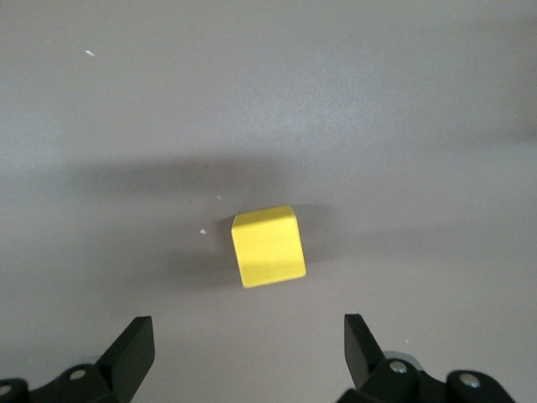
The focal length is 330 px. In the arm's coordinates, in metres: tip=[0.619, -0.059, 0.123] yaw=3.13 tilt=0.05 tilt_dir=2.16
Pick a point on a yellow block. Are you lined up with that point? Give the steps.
Yellow block: at (265, 235)
Going straight down, the gripper lands at: (252, 263)
Gap right in the picture ≈ 0.011 m
Gap up in the picture ≈ 0.021 m
Picture right, in the arm's axes = (cos(yaw), sin(yaw)) = (cos(3.13), sin(3.13)) = (-1.000, 0.012)
Picture up, in the arm's axes = (-sin(yaw), cos(yaw)) = (-0.012, -1.000)
Move = gap right × picture right + gap up × picture up = 0.011 × (-1.000, 0.012) + 0.021 × (-0.012, -1.000) = (-0.011, -0.021) m
New position = tip + move = (0.619, -0.059) + (-0.011, -0.021) = (0.608, -0.080) m
Length of the move = √((-0.011)² + (-0.021)²) = 0.024 m
Lined up (within 0.02 m)? 0.024 ≥ 0.02, so no
